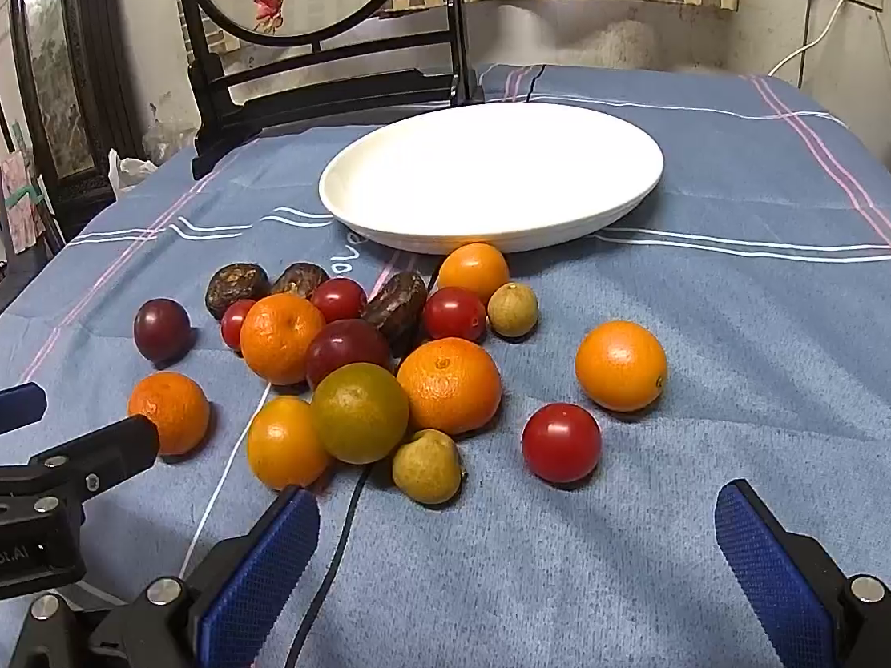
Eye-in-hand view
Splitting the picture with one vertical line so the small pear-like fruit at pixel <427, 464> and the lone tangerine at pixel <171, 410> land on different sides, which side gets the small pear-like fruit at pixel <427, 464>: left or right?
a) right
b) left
a) right
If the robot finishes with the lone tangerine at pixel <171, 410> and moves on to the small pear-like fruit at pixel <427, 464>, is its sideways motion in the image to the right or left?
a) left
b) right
b) right
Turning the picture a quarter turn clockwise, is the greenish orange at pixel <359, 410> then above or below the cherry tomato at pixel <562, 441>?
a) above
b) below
a) above
